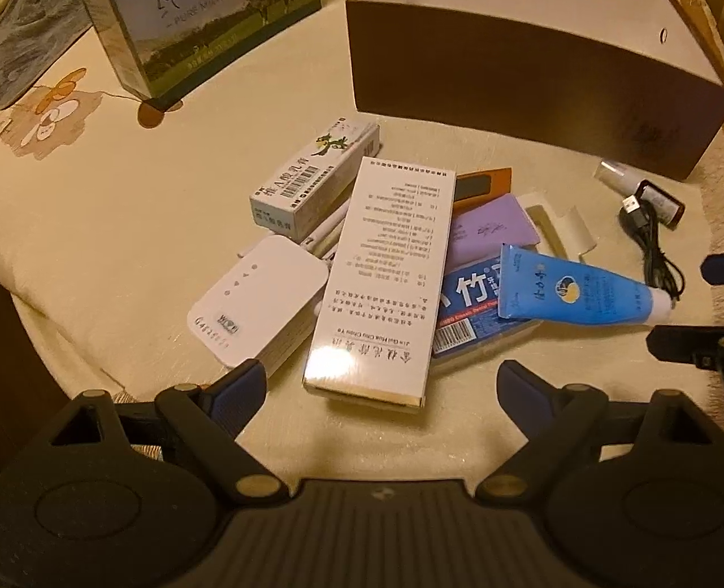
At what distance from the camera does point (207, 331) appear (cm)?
23.7 cm.
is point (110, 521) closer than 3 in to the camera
Yes.
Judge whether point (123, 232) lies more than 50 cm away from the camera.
No.
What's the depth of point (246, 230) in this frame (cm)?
32.3 cm.
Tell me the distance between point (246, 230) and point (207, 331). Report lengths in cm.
11.2 cm.
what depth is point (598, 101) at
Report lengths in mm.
280 mm.
